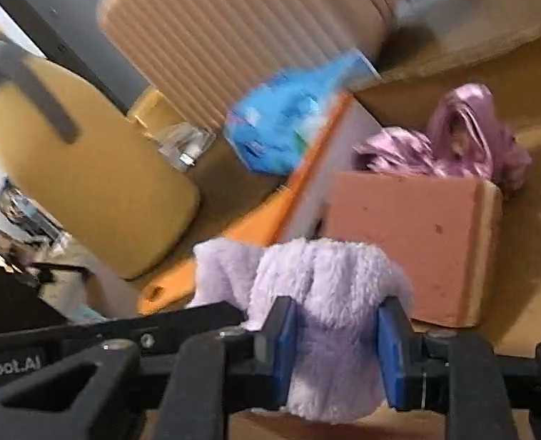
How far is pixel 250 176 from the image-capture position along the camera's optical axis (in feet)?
1.819

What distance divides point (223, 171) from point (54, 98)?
22.1 cm

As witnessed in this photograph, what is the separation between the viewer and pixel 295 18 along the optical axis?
0.490 meters

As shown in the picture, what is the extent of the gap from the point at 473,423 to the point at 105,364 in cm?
6.2

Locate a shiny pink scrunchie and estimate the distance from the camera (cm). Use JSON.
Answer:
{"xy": [448, 132], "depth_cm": 27.6}

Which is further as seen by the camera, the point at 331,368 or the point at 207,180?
the point at 207,180

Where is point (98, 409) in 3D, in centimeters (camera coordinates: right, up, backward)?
(-2.6, -2.8, -7.3)

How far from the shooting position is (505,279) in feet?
0.833

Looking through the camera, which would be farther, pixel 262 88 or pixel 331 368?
pixel 262 88

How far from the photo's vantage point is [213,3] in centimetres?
51.4

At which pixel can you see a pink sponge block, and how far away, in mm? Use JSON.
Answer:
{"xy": [407, 241], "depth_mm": 256}

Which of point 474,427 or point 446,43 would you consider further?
point 446,43

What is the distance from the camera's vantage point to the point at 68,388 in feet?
0.289

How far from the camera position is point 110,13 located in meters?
0.581

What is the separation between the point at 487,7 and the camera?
459 millimetres

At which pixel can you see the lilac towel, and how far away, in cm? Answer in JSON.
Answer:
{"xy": [329, 291], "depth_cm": 14.3}

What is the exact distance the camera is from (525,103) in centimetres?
29.4

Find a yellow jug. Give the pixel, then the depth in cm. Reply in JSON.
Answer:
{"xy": [84, 141], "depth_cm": 50.4}

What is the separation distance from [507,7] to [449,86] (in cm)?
20.1

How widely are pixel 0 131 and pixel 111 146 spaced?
0.396 feet

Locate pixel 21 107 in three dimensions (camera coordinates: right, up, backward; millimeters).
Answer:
(-249, 105, -477)
